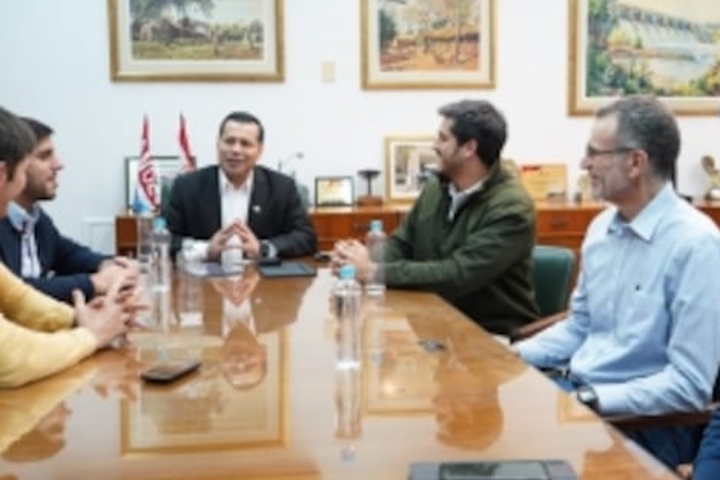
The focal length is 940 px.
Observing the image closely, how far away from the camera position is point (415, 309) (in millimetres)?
2752

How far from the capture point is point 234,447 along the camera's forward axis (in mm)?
1582

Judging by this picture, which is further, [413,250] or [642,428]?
[413,250]

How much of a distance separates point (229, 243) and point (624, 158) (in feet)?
5.58

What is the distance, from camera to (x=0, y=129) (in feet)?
7.10

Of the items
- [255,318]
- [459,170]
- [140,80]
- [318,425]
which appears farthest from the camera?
[140,80]

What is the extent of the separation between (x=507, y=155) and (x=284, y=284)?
3012mm

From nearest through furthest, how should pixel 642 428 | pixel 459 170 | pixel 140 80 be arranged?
pixel 642 428 → pixel 459 170 → pixel 140 80

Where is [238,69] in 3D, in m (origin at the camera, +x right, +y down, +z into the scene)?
(-0.71, -1.00, 5.53)

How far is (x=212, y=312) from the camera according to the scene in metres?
2.67

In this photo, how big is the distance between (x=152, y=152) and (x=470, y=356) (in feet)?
12.3

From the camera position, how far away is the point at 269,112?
5.60m

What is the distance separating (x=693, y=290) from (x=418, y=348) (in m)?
0.67

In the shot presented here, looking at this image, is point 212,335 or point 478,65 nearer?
point 212,335

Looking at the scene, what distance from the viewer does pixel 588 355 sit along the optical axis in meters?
2.50

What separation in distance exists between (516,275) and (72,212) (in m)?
3.23

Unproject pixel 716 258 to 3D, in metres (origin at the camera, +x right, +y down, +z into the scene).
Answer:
(0.85, 0.04, 2.20)

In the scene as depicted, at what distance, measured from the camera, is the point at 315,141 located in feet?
18.5

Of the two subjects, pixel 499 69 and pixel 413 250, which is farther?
pixel 499 69

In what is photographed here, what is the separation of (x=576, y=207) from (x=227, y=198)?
2261 mm

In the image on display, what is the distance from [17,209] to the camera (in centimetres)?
326

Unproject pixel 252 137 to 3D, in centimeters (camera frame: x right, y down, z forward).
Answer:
(-47, -45, 411)

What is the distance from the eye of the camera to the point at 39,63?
5.42m
